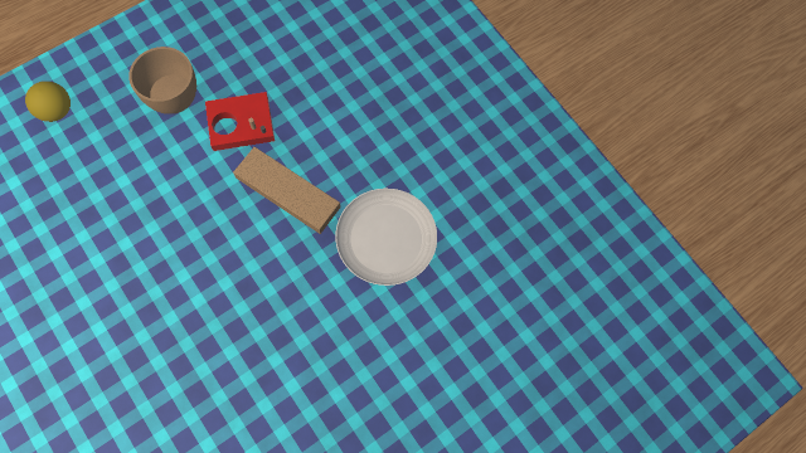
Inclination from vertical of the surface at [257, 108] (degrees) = 90
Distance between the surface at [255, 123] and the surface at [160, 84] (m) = 0.20
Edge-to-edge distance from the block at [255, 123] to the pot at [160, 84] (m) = 0.02
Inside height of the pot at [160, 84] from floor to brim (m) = 0.06
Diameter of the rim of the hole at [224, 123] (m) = 0.04
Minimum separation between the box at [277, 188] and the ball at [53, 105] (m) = 0.30
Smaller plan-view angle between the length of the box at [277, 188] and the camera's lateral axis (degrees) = 34
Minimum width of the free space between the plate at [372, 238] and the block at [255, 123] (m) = 0.17
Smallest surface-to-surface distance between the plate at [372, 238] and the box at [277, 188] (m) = 0.01
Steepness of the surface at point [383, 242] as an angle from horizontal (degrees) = 0
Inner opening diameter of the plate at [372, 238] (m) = 0.16
